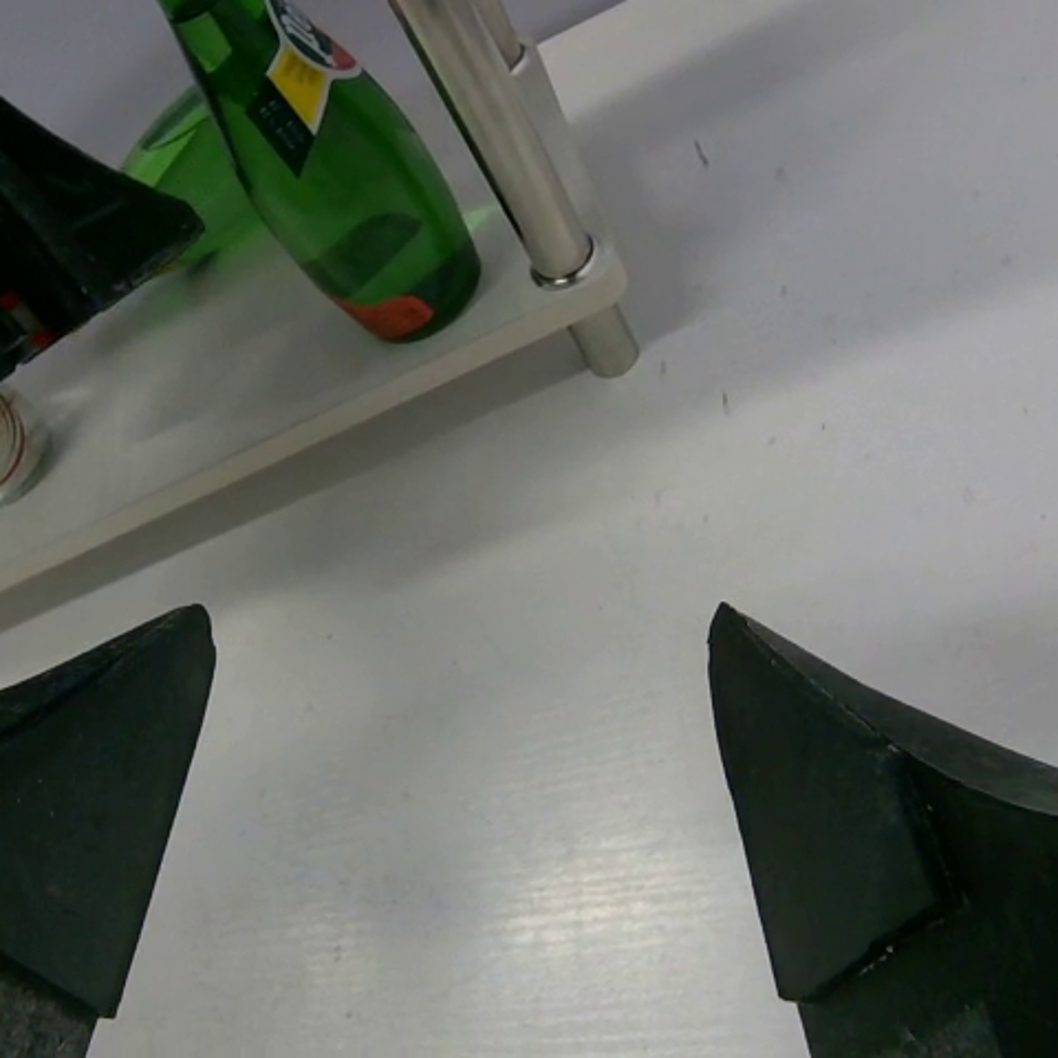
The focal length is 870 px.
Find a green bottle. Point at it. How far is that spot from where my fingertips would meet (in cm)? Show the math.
Where the fingertips would meet: pixel (455, 632), depth ≈ 14.9 cm
Green bottle: pixel (340, 175), depth ≈ 30.7 cm
Forward = object depth − fingertip depth = 30.7 − 14.9 = 15.8 cm
Right of the fingertips ≈ -4.7 cm
Down from the fingertips ≈ -14.3 cm
Total distance = √(forward² + right² + down²) = √(15.8² + (-4.7)² + (-14.3)²) = 21.8 cm
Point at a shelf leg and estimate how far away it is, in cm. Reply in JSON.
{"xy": [466, 42], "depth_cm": 26.4}
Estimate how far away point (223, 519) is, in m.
0.47
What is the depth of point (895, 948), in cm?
7.9
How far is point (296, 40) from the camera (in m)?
0.29
